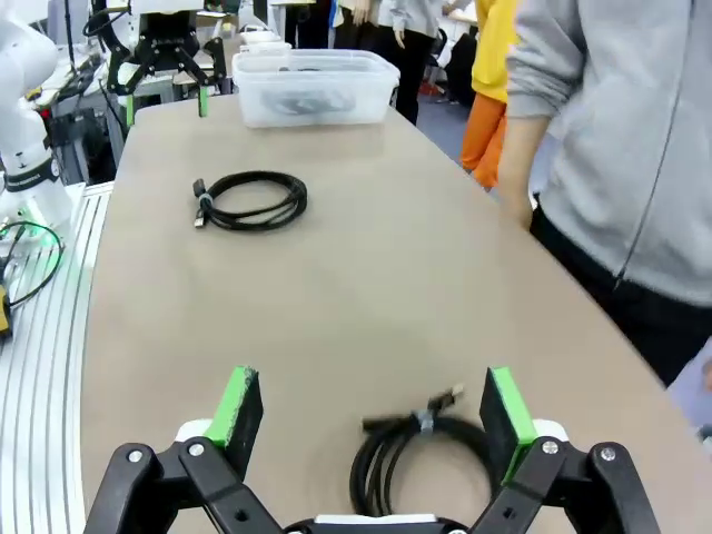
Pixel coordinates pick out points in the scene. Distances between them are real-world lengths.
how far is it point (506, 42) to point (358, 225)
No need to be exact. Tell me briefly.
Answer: Straight-line distance, point (506, 42) to point (358, 225): 138 centimetres.
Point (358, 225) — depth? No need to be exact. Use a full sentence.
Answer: Along the camera's viewing axis, point (358, 225) is 54 centimetres out.
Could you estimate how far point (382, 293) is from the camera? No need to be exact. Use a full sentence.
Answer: The image puts point (382, 293) at a depth of 45 centimetres.
